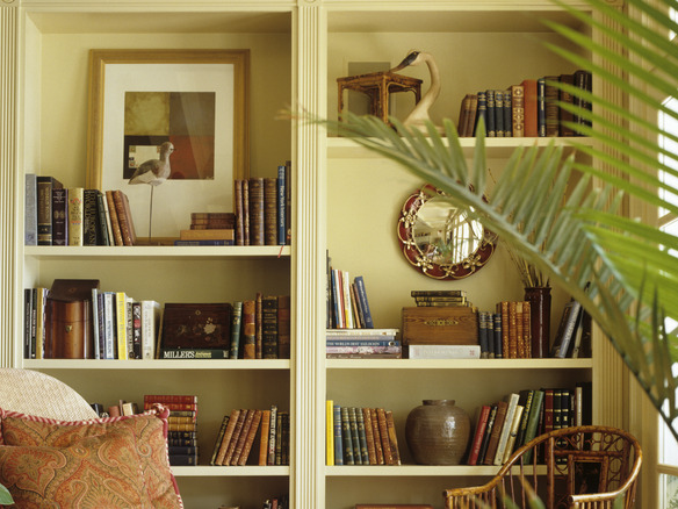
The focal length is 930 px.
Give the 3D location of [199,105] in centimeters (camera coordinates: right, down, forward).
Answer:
(-60, -64, 402)

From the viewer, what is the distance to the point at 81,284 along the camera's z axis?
386cm

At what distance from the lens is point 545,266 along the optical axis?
0.84m

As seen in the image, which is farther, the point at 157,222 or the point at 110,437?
the point at 157,222

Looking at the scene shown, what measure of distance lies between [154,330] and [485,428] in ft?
4.58

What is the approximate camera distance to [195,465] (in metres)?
3.69

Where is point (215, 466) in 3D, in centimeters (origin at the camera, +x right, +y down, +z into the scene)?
(-48, 83, 365)

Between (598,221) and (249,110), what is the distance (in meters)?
3.25

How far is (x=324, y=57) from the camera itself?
3731 millimetres

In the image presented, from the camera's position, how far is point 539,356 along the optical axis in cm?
369

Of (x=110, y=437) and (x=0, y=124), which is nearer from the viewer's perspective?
(x=110, y=437)

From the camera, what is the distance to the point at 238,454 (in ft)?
12.0

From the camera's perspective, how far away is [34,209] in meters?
3.77

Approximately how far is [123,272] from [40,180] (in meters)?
0.52

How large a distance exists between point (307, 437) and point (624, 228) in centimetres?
288

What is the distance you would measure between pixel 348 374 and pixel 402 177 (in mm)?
913

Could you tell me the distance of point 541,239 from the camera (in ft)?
2.96

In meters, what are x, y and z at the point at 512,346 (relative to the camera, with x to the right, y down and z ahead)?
(0.69, 0.37, 3.71)

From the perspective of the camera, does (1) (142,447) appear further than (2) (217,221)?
No

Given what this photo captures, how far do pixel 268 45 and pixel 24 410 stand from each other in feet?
6.15

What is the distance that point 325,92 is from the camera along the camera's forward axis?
3.70 metres
